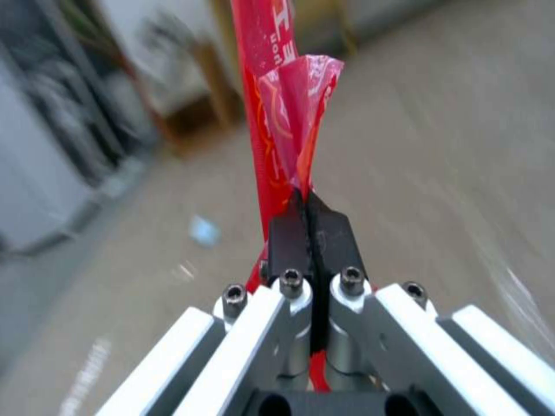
Q1. Which is at a greater distance from the camera, the spot at pixel (537,126) or the spot at pixel (67,17)?
A1. the spot at pixel (67,17)

Q2. Depth of the spot at pixel (463,262) from the viewer (inches)? No need to be exact. Don't use digits.
A2. twenty-four inches

Q3. Which is further into the scene, the spot at pixel (13,271) or the spot at pixel (450,63)?
A3. the spot at pixel (13,271)

Q4. Identify whichever of the spot at pixel (434,222) and the spot at pixel (421,118) lies farther from the camera.
A4. the spot at pixel (421,118)

Q5. How far from the spot at pixel (463,262) is the spot at pixel (421,118) (inches)? No need to be exact. Don't use digits.
A5. twenty-one inches

